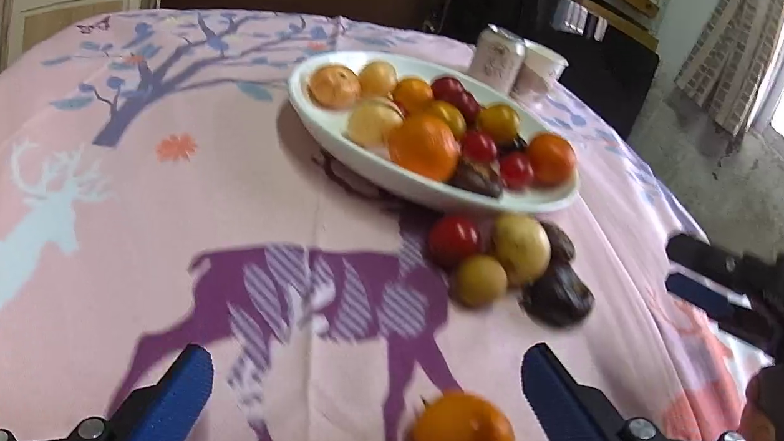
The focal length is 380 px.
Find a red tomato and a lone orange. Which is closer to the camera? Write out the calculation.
Red tomato: pixel (453, 239), depth ≈ 20.8 cm
Lone orange: pixel (464, 435), depth ≈ 12.5 cm
Depths: 12.5 < 20.8
Answer: lone orange
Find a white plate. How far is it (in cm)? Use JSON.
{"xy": [347, 150], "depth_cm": 22.4}
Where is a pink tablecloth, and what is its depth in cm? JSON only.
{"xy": [60, 237], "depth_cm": 16.6}
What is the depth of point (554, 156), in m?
0.280
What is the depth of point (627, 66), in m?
1.137
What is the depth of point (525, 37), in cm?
105.2
